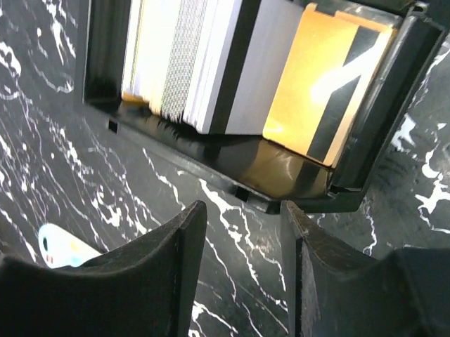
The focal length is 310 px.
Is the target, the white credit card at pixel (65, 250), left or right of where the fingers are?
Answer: left
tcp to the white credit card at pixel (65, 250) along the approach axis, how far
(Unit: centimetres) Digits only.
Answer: 8.6
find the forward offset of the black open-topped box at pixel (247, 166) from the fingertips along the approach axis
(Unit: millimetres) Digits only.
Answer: 31
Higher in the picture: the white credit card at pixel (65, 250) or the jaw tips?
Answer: the jaw tips
